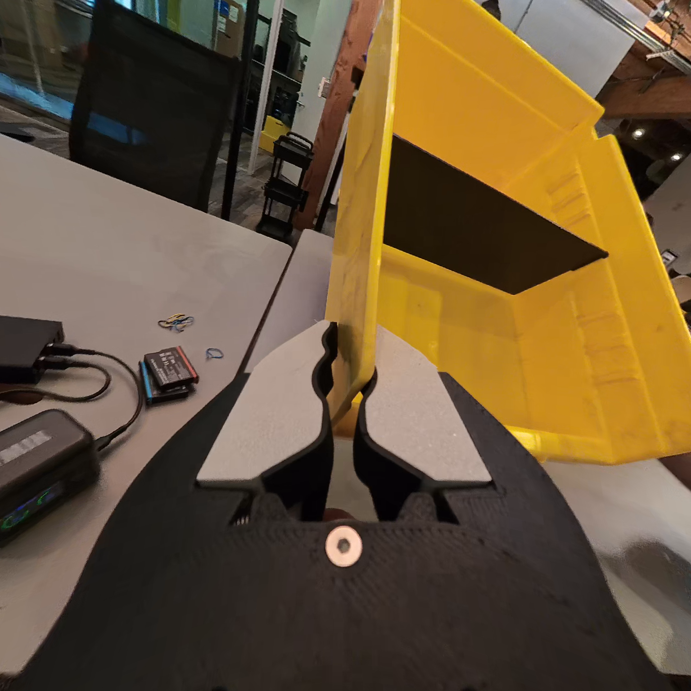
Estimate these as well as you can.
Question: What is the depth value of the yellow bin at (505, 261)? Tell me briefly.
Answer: From where the picture was taken, the yellow bin at (505, 261) is about 23.0 cm away.

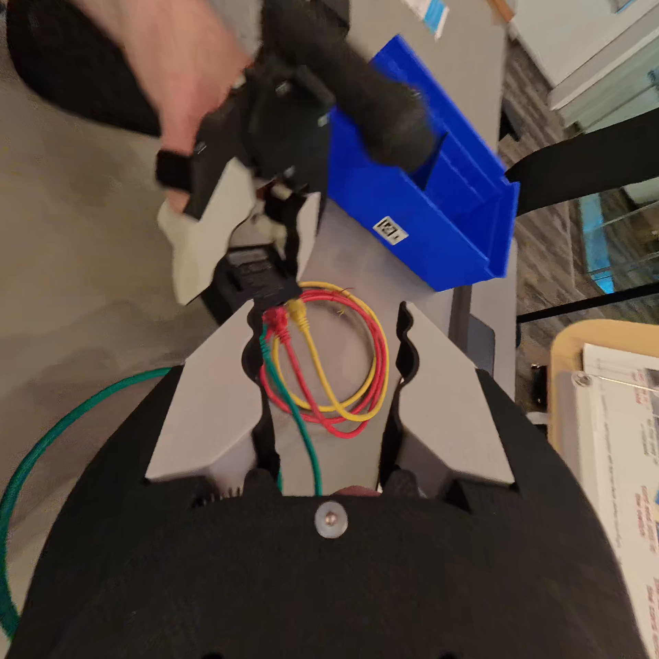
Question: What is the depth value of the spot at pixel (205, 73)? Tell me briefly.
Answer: From where the picture was taken, the spot at pixel (205, 73) is about 15.6 cm away.

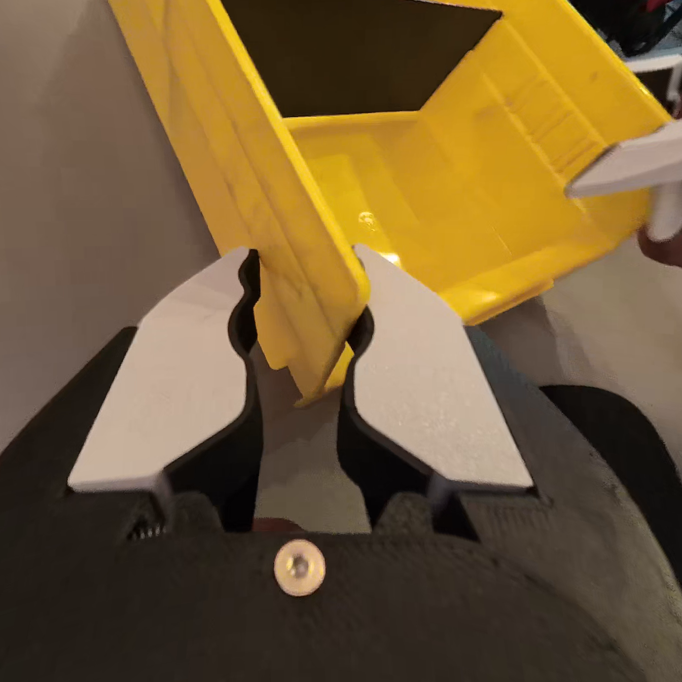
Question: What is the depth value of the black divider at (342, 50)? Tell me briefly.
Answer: From where the picture was taken, the black divider at (342, 50) is about 19.4 cm away.

